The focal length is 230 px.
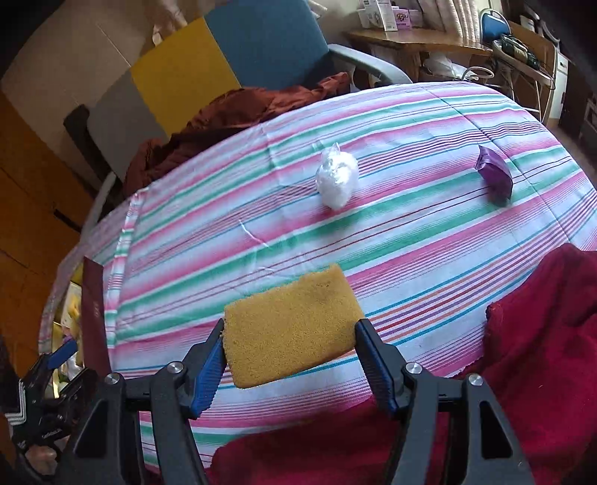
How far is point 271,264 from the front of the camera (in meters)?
0.233

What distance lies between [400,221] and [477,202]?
0.099m

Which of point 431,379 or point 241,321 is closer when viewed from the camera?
point 431,379

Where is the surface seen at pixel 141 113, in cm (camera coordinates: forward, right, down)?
(66.6, -64.6, -62.7)

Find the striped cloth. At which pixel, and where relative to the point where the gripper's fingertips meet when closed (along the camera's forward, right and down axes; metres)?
(410, 238), offset (0.065, 0.109, -0.057)

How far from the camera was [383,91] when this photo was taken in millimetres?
325

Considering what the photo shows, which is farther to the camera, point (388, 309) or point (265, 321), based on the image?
point (388, 309)

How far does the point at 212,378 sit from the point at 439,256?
198 mm

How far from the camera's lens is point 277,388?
0.172 metres

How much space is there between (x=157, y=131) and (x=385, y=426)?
1.133 meters

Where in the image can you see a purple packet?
[494, 175]

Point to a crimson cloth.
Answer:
(540, 335)

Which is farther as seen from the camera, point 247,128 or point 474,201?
point 247,128

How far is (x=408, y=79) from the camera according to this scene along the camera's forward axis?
0.377 m

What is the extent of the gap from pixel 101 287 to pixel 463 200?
1.944ft

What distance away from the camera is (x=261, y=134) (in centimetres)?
36.1

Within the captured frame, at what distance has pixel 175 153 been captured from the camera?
48.0 centimetres

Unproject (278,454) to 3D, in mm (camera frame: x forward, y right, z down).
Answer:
(131, -12, 150)

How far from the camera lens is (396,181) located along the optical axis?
229mm

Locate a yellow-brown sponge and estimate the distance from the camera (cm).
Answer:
[298,305], 11.5 cm

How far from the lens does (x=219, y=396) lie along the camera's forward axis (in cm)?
18.3
